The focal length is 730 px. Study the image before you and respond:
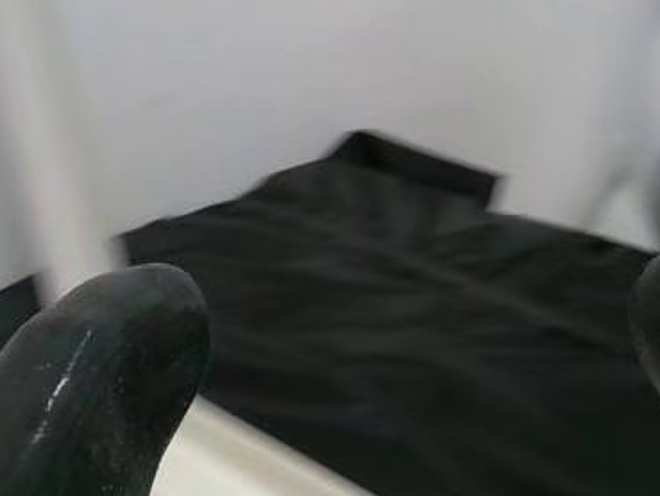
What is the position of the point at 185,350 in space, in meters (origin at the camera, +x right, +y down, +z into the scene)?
(-0.018, 0.012, 0.088)

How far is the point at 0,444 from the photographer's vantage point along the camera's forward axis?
6.0 centimetres

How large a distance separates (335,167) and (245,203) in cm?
11.5

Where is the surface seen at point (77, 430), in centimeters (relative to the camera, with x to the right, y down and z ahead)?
(-2.2, 1.6, 6.4)

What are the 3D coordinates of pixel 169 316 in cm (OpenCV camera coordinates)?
(-1.9, 0.8, 8.6)

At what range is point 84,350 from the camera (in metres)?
0.07

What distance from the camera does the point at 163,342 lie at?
8.3 centimetres

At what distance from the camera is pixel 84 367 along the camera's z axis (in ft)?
0.22

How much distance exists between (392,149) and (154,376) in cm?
68.5

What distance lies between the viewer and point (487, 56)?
2.657 ft

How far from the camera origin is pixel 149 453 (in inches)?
3.09

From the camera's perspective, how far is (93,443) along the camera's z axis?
6.6 cm

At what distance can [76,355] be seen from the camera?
0.07 meters

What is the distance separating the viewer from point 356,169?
2.392 ft

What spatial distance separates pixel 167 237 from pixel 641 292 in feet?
1.72
